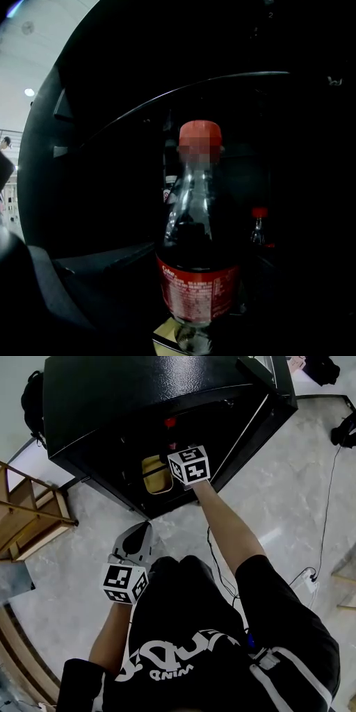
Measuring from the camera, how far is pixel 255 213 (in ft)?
0.578

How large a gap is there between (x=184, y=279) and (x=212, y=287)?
1.8 cm

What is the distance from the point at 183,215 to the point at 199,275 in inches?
1.43

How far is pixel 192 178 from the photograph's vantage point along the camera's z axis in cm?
6.7

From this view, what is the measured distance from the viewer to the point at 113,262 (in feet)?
0.156

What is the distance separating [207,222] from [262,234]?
7.42 inches

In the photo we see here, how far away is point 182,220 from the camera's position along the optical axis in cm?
6.2

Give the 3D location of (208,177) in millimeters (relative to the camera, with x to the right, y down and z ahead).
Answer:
(18, -1, 66)

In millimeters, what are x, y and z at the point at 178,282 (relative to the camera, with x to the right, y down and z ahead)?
(-2, 62, 54)

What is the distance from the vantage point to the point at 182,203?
0.065m

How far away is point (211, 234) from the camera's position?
5.6 centimetres

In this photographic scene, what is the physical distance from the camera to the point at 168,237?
6.5cm

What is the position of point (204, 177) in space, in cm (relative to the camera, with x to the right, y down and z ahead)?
(1.6, -0.1, 6.6)

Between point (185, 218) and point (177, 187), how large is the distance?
2.0 centimetres

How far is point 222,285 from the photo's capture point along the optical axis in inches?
1.94

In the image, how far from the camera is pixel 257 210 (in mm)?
176
